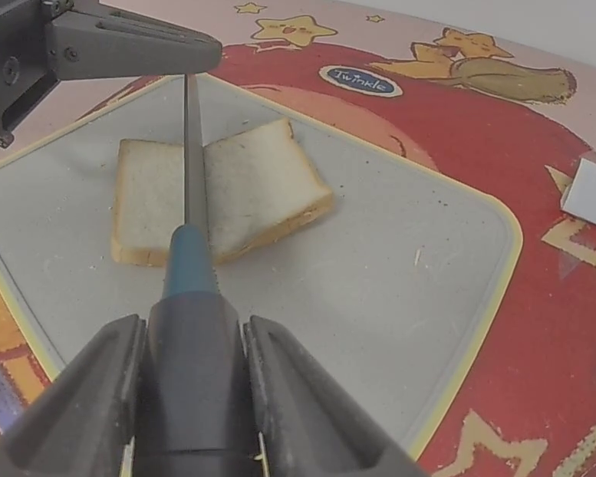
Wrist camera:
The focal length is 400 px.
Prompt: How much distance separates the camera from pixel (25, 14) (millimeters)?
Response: Depth: 106 millimeters.

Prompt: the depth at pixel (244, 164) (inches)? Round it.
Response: Roughly 8 inches.

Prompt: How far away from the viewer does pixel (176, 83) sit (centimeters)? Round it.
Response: That's 26 centimeters.

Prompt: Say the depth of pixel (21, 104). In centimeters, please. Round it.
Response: The camera is 12 centimeters from pixel (21, 104).

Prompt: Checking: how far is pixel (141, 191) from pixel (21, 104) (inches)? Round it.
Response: Somewhere around 3 inches.

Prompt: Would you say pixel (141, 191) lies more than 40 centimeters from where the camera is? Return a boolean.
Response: false

